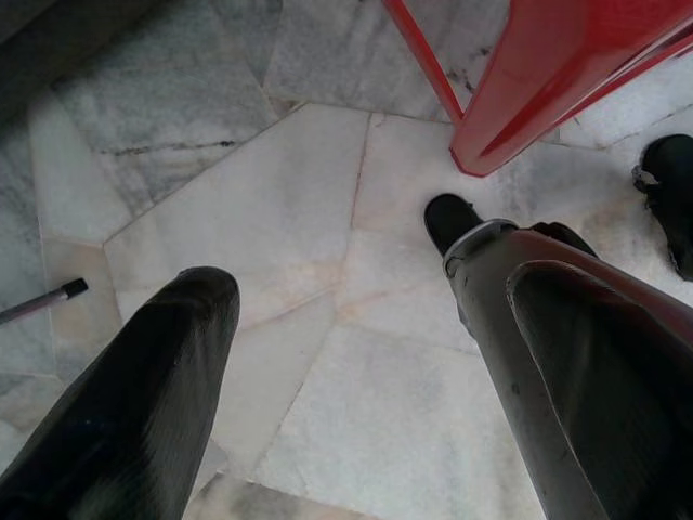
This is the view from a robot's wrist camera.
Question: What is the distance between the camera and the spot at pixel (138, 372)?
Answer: ~2.4in

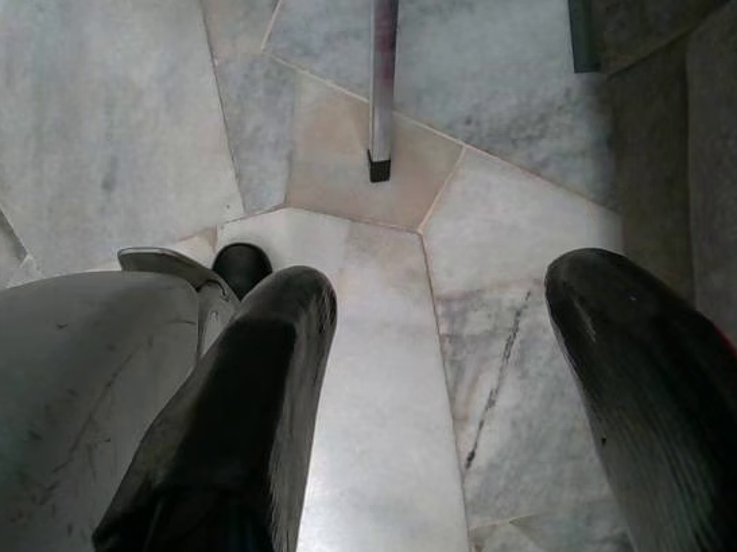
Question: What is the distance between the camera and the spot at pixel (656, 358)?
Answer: ~2.7in

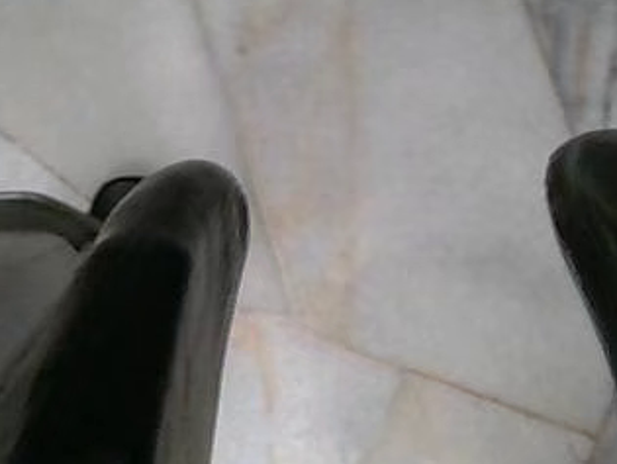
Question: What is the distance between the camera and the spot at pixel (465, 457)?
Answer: ~25.5in

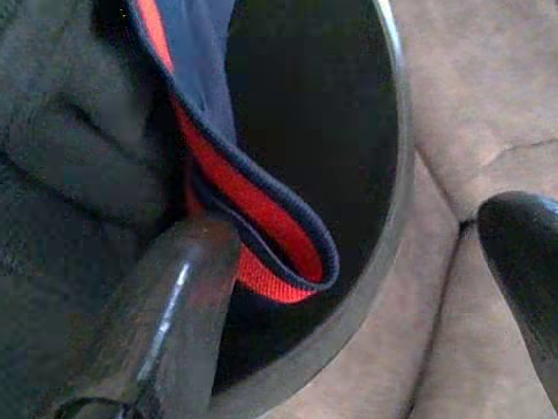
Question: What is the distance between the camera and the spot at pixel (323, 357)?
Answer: ~6.1in

